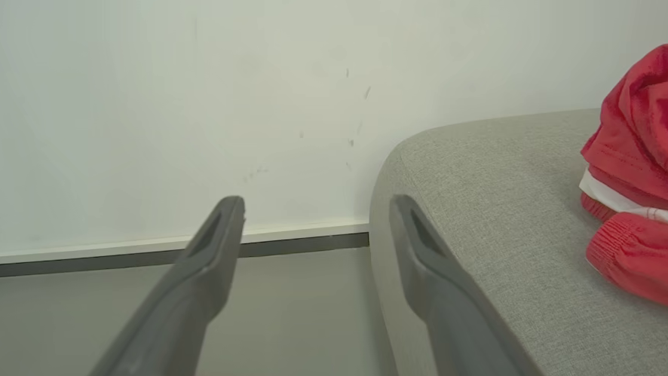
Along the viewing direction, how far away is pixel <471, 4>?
I'd estimate 55.9 cm.

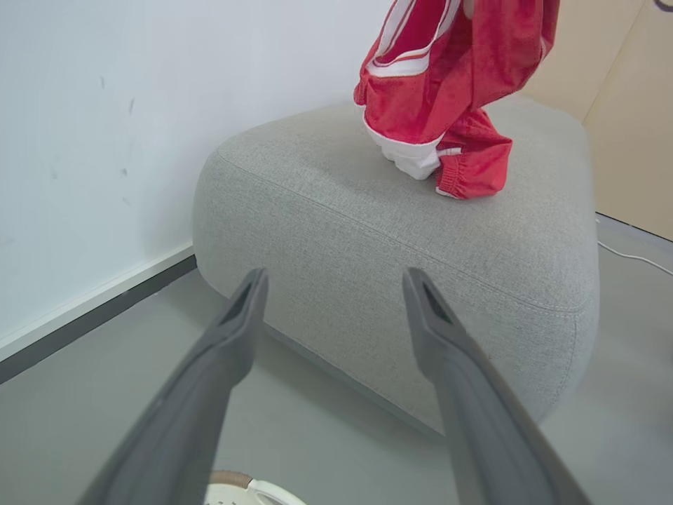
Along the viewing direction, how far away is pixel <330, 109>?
I'd estimate 61.7 cm.

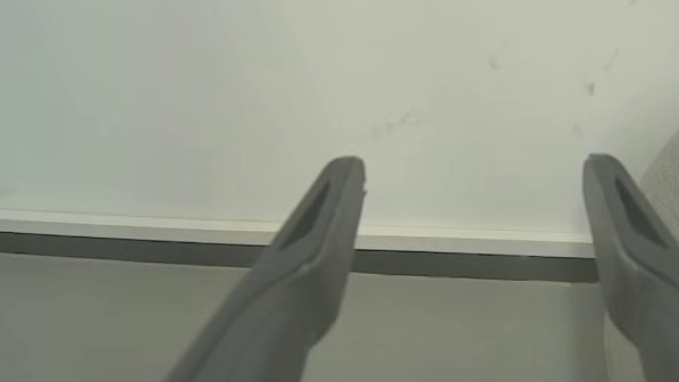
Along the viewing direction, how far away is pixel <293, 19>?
I'd estimate 51.0 cm.

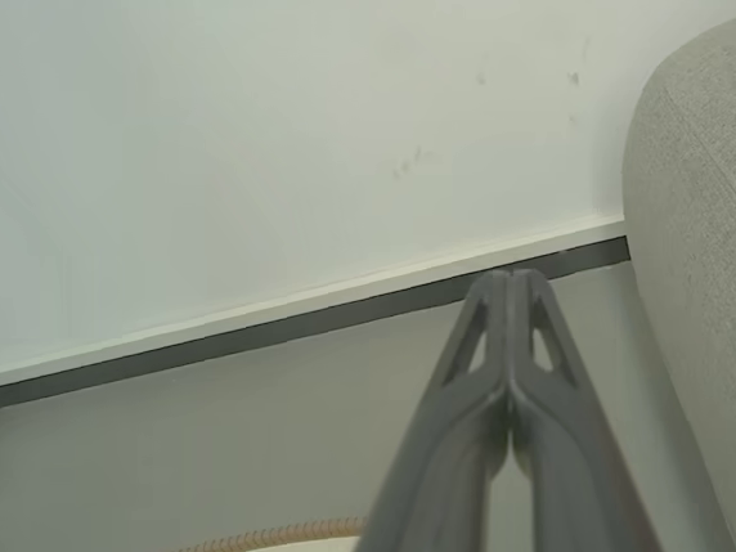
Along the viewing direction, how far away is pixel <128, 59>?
I'd estimate 64.8 cm.

